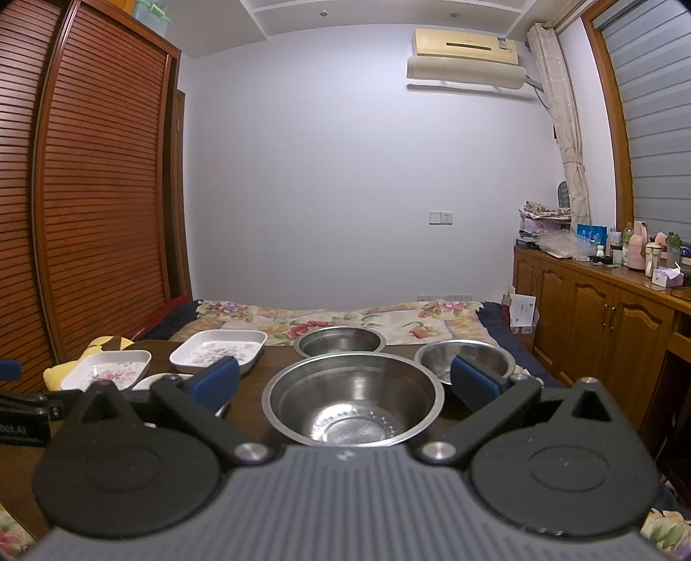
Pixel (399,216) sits two hundred nineteen centimetres from the camera.
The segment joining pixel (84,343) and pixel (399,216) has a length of one hundred ninety-nine centimetres.
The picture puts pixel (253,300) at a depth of two hundred thirty-nine centimetres.
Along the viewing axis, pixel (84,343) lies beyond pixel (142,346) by twenty-five centimetres.
